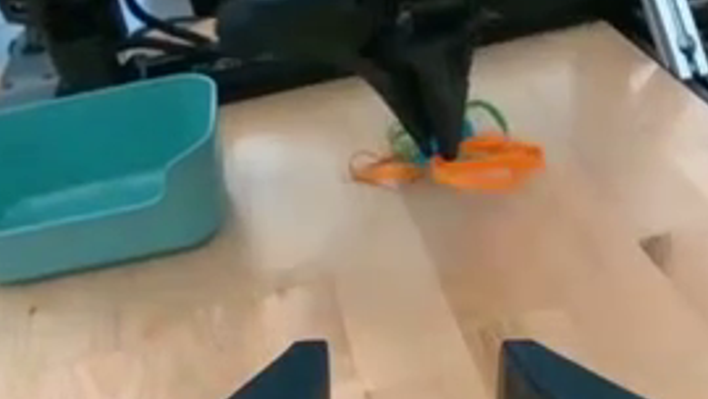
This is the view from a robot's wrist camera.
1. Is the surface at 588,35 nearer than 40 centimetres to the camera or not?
no
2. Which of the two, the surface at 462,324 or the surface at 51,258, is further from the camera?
the surface at 51,258
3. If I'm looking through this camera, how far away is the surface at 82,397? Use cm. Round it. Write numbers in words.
thirty-seven centimetres
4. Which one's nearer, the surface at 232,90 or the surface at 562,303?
the surface at 562,303
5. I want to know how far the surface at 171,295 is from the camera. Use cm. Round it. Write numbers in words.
forty-two centimetres
